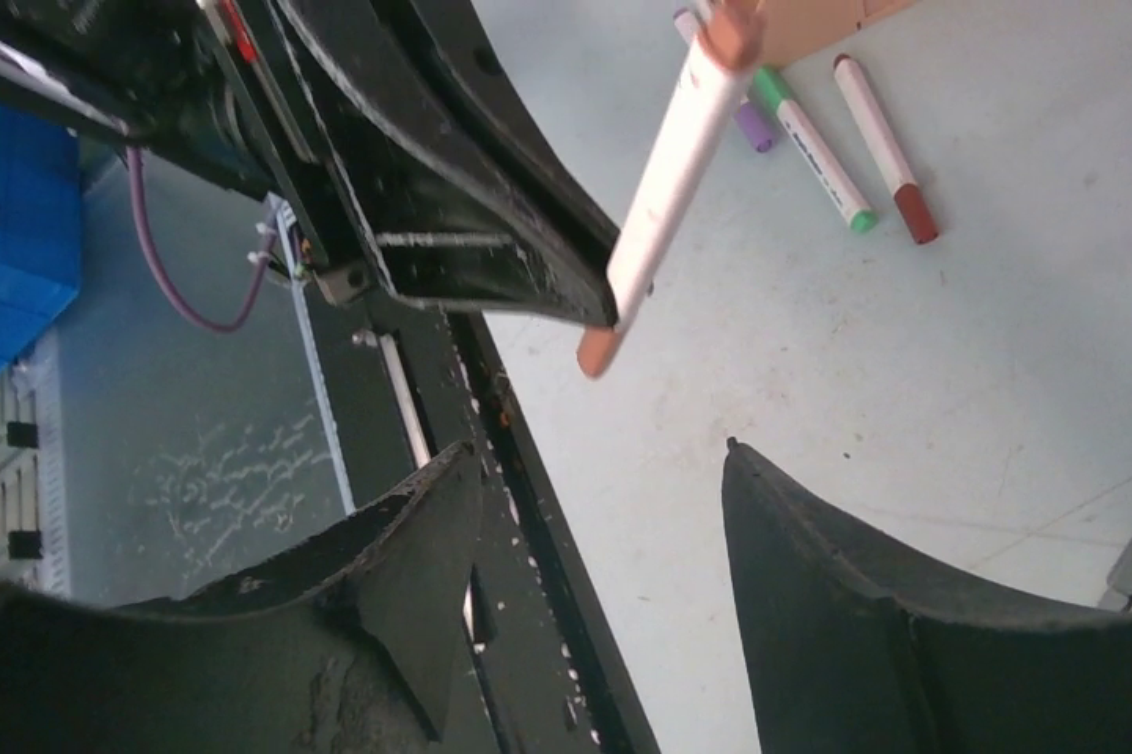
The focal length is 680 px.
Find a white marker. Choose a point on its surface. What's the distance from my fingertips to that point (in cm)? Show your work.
Where the fingertips would meet: pixel (600, 454), depth: about 14.9 cm
White marker: pixel (720, 62), depth: about 12.3 cm
Forward = object depth - fingertip depth = 12.3 - 14.9 = -2.6 cm
Right of the fingertips: about 2.2 cm
Down from the fingertips: about -7.4 cm
Distance = sqrt(forward^2 + right^2 + down^2) = sqrt((-2.6)^2 + 2.2^2 + (-7.4)^2) = 8.1 cm
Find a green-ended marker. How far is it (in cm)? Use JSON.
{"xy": [771, 87], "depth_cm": 39.3}
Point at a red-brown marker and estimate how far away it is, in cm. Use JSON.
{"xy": [849, 77], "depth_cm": 37.2}
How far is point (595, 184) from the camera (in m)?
0.447
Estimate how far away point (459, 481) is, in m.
0.123
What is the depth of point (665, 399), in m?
0.390
